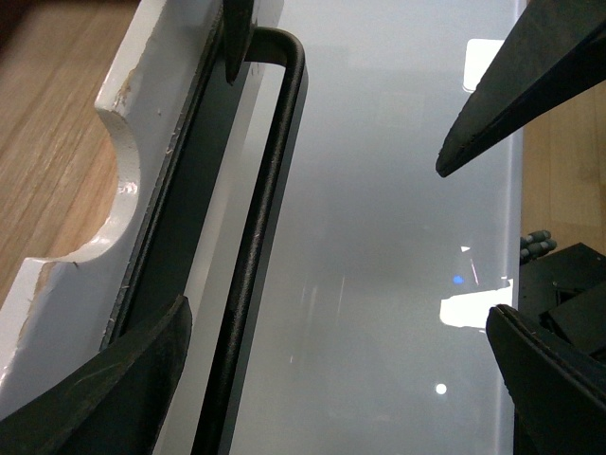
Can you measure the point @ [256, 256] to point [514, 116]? about 3.2in
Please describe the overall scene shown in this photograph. The photograph shows a close view of a smooth, pale grey panel with bright reflections on its surface. A black bar with a curved end runs along it, next to a white piece with a rounded notch. Dark gripper parts intrude from the edges, and brown wood-like surfaces are visible in the background.
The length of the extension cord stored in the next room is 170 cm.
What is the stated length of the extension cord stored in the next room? 170 cm
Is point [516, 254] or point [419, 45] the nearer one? point [516, 254]
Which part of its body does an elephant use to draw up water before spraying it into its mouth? Its trunk
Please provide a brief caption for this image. Dark gripper near a glossy grey panel
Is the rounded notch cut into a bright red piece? No, the piece with the rounded notch is white.
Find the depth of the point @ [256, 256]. about 4.3in
